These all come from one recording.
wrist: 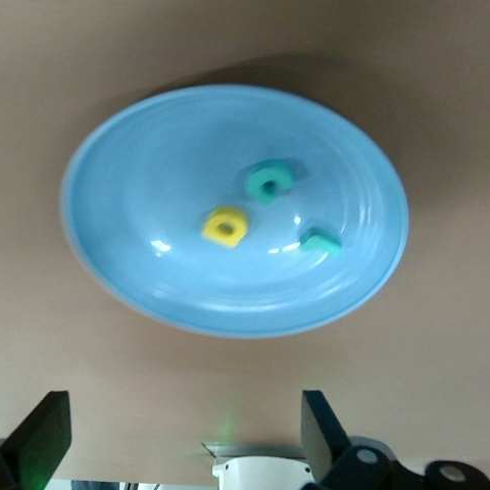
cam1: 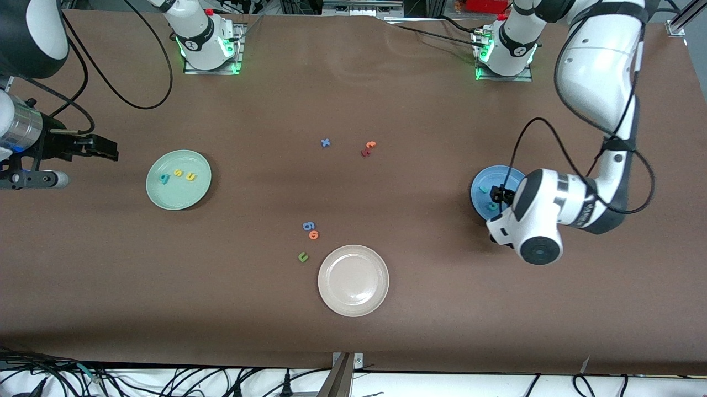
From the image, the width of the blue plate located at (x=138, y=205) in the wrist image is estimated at one hundred eighty-eight millimetres.
